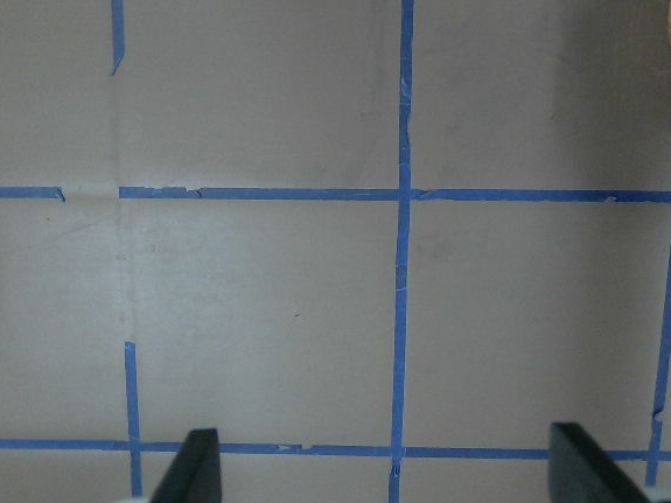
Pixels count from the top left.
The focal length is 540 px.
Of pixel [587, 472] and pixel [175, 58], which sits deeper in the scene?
Pixel [175, 58] is the farther one.
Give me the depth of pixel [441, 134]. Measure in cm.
Pixel [441, 134] sits about 45.8 cm away.
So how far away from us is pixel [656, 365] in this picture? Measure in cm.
48.3 cm from the camera.
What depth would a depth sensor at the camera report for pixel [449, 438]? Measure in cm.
Maybe 50.1 cm.
